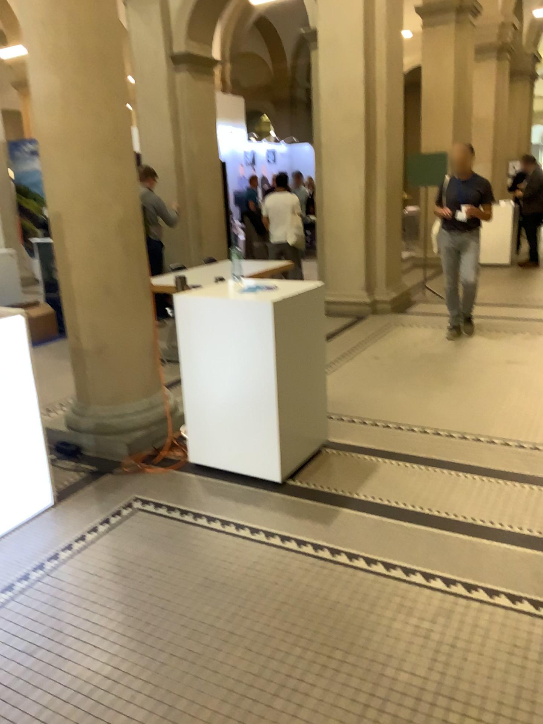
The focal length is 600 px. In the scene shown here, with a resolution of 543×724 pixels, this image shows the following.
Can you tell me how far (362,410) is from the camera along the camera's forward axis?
416 centimetres

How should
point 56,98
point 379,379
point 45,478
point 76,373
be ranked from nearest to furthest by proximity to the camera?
point 45,478
point 56,98
point 76,373
point 379,379

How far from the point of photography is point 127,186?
3.49 m

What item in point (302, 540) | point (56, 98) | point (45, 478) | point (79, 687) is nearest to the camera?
point (79, 687)

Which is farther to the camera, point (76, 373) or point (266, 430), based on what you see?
point (76, 373)

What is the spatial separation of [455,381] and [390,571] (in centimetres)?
247

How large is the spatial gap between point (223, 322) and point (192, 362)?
1.03 ft

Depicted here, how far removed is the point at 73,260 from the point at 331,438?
187 cm

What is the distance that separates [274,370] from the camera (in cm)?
301

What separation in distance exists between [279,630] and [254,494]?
101cm

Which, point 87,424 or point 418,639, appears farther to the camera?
point 87,424

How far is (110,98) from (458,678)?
3.18 m

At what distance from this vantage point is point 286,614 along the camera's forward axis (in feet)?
7.31

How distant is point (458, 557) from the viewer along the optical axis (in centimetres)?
250

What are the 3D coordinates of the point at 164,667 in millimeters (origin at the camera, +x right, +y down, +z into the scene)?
(-360, 1020, 2002)

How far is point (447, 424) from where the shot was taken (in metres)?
3.86

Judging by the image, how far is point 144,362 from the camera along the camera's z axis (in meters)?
3.81

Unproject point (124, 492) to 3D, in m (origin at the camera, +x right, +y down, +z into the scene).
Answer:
(-0.79, 0.70, 3.21)

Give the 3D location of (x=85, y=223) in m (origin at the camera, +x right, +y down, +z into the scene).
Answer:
(-1.06, -0.77, 3.41)

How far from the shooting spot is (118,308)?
3611mm

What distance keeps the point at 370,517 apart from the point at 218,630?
96 cm

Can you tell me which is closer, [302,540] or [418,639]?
[418,639]

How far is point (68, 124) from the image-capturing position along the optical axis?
10.7 ft
